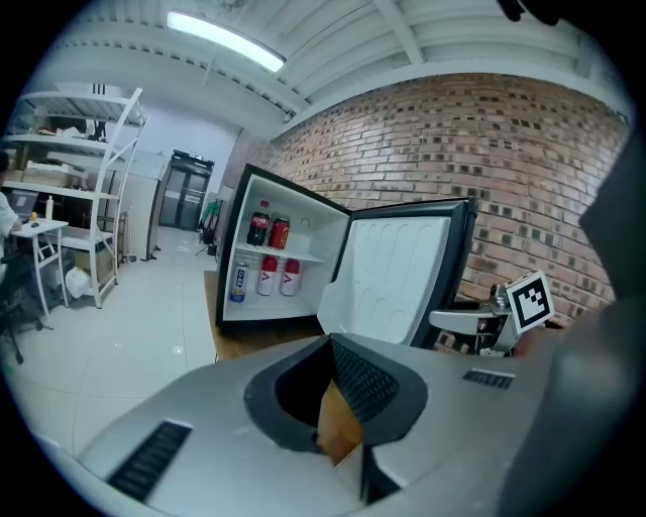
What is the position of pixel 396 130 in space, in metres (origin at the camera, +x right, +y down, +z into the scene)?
(0.445, -0.785, 0.768)

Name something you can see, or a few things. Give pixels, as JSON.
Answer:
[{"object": "door", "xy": [394, 273]}]

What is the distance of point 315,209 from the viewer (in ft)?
1.862

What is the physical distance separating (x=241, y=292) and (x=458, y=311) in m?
0.580

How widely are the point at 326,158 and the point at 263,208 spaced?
0.943m

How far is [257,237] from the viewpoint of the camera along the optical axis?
0.505 m

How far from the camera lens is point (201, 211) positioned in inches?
165.14

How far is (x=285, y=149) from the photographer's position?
1711mm

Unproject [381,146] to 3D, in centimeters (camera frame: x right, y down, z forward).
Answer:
(35.2, -68.9, 83.8)

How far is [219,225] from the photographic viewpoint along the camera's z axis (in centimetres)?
363.9

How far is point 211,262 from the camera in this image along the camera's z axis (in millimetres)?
2918

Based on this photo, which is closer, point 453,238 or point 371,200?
point 453,238

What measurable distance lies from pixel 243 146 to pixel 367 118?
14.935 feet

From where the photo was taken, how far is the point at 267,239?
21.60 inches

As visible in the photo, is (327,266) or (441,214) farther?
(327,266)

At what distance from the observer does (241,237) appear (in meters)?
0.490

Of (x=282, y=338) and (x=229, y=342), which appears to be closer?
(x=229, y=342)

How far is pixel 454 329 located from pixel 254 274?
2.086 ft
